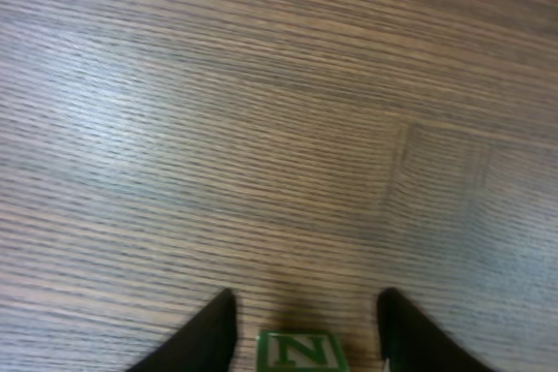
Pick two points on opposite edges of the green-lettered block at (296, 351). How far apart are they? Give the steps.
Actual span ≈ 2.9 cm
Opposite edges: (257, 351), (341, 351)
Span in pixels = 341 - 257 = 84 px
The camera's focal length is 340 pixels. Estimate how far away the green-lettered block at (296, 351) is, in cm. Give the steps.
Depth = focal length · actual span / span in pixels = 340 · 2.9 / 84 = 11.7 cm
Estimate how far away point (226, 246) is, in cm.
12.7
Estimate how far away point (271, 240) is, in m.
0.129
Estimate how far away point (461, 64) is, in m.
0.139
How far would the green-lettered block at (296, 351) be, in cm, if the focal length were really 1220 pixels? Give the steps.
Depth = focal length · actual span / span in pixels = 1220 · 2.9 / 84 = 42.1 cm
